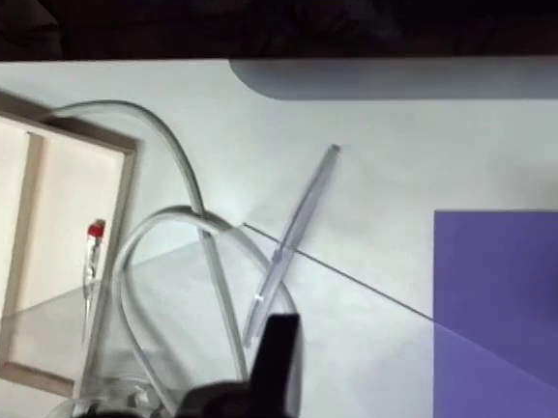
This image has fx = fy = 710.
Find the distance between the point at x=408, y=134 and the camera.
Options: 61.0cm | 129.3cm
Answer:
61.0cm
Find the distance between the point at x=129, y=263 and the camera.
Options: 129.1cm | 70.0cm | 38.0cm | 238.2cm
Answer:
70.0cm
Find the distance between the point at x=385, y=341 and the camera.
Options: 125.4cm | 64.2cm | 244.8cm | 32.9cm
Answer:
64.2cm
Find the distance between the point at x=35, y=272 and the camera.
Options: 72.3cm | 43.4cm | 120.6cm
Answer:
72.3cm
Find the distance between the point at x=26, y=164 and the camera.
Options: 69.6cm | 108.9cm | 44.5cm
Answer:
69.6cm
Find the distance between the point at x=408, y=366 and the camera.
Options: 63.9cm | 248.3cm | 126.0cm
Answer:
63.9cm
